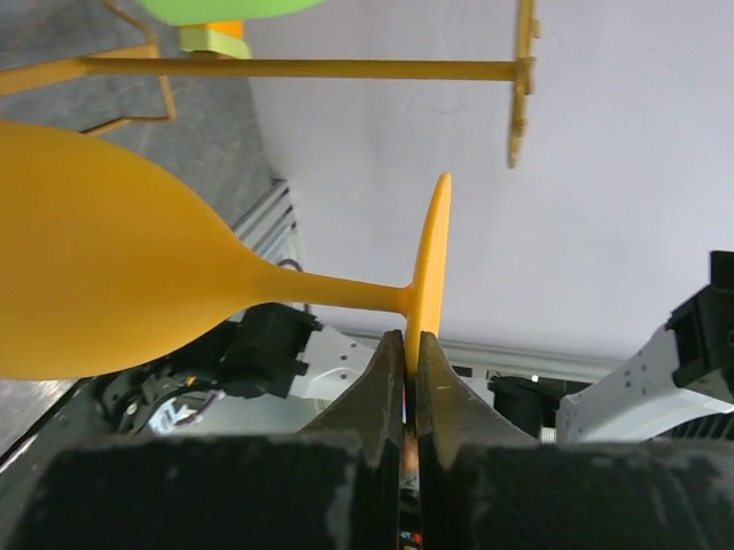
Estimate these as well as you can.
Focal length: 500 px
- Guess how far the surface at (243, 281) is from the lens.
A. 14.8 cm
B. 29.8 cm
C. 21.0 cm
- A
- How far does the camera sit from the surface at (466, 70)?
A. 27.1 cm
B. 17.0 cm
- A
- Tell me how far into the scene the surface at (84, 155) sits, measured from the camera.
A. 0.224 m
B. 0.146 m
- B
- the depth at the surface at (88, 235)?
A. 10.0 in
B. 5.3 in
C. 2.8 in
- B
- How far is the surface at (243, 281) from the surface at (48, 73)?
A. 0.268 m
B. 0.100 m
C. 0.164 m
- A
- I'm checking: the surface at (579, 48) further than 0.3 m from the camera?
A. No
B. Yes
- B
